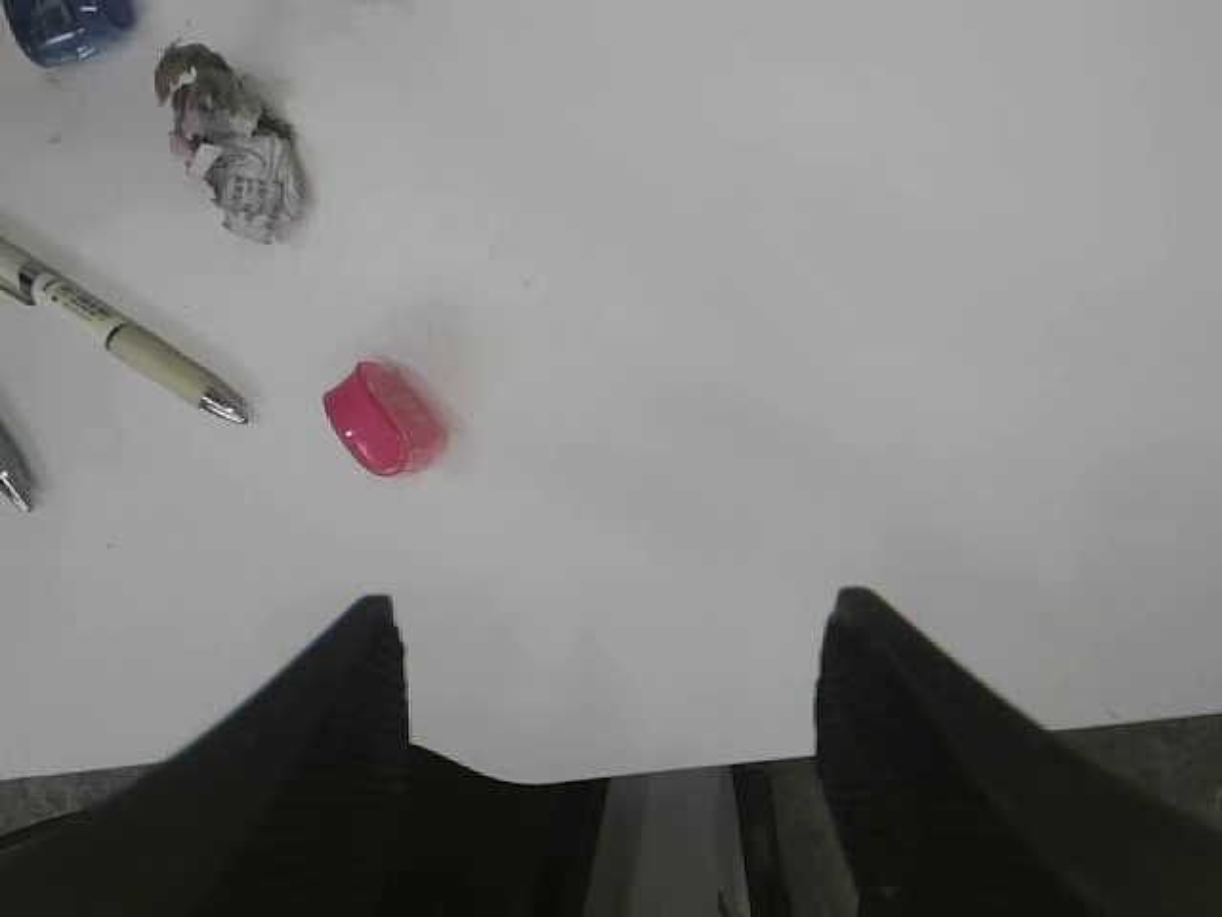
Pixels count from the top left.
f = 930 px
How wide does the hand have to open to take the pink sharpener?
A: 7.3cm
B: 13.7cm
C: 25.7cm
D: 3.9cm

D

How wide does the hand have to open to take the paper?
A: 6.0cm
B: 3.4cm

B

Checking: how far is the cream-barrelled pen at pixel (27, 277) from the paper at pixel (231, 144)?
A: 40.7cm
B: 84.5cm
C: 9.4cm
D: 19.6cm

C

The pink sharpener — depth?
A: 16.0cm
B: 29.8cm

B

